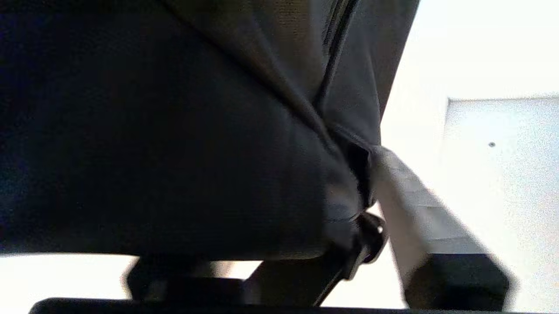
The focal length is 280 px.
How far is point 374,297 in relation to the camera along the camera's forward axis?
0.473 m

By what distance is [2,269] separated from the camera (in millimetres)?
129
